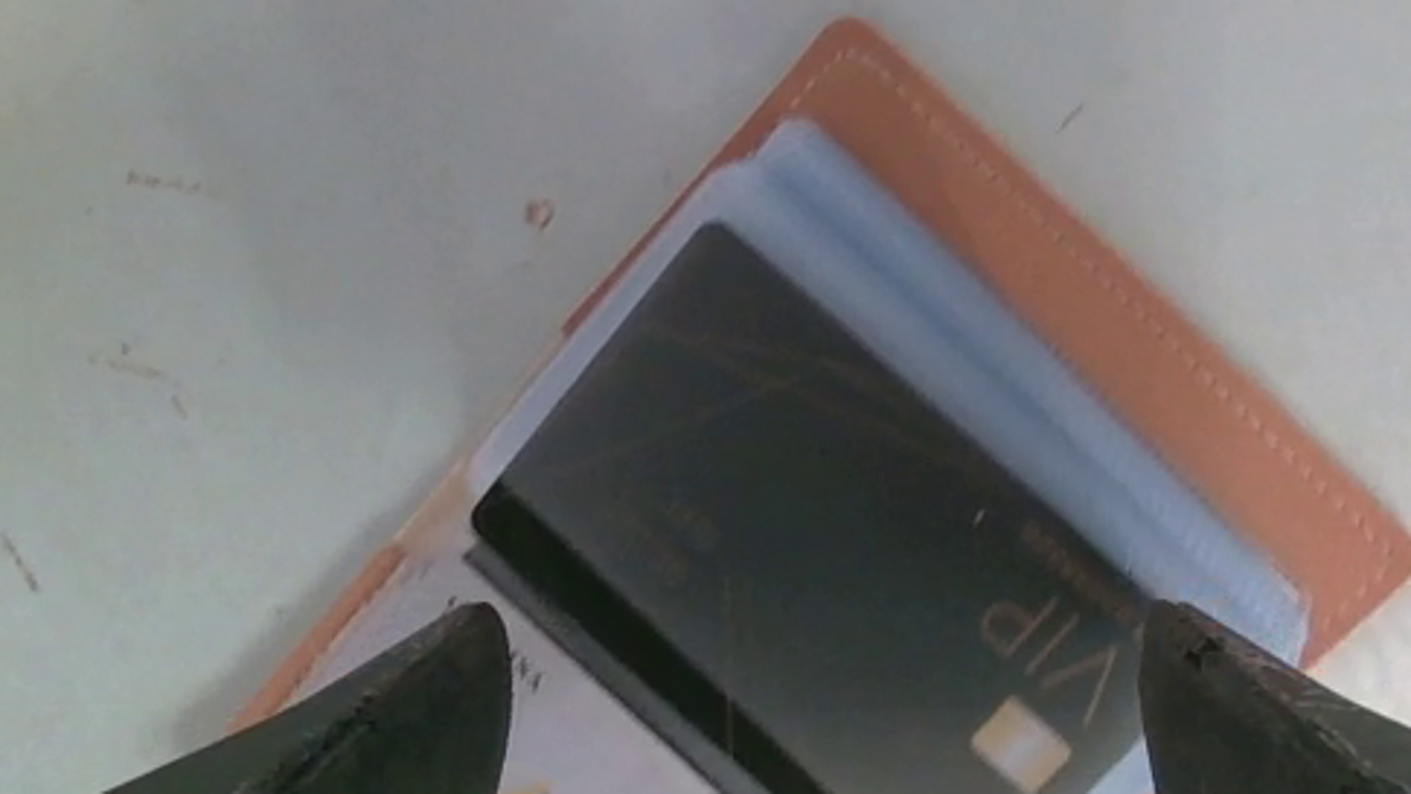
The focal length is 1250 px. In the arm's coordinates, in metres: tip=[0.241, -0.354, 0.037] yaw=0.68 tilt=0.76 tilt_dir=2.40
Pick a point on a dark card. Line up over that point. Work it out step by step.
Dark card: pixel (749, 510)
Going straight down, the gripper lands at: (839, 608)
Error right in the picture ≈ -0.012 m
Error up in the picture ≈ 0.012 m
Picture right, in the arm's axes = (cos(yaw), sin(yaw)) = (cos(0.68), sin(0.68)) = (0.778, 0.629)
Picture up, in the arm's axes = (-sin(yaw), cos(yaw)) = (-0.629, 0.778)
Move = error right × picture right + error up × picture up = -0.012 × (0.778, 0.629) + 0.012 × (-0.629, 0.778) = (-0.017, 0.002) m
New position = tip + move = (0.241, -0.354) + (-0.017, 0.002) = (0.224, -0.352) m
Distance to move = √((-0.017)² + 0.002²) = 0.017 m
Already lined up (within 0.02 m)? 0.017 < 0.02, so yes
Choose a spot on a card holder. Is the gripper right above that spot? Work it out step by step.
Card holder: pixel (1013, 315)
Going straight down, the gripper lands at: (839, 608)
Error right in the picture ≈ 0.022 m
Error up in the picture ≈ 0.038 m
Picture right, in the arm's axes = (cos(yaw), sin(yaw)) = (cos(0.68), sin(0.68)) = (0.778, 0.629)
Picture up, in the arm's axes = (-sin(yaw), cos(yaw)) = (-0.629, 0.778)
Move = error right × picture right + error up × picture up = 0.022 × (0.778, 0.629) + 0.038 × (-0.629, 0.778) = (-0.007, 0.043) m
New position = tip + move = (0.241, -0.354) + (-0.007, 0.043) = (0.234, -0.311) m
Distance to move = √((-0.007)² + 0.043²) = 0.044 m
Lined up (within 0.02 m)? 0.044 ≥ 0.02, so no
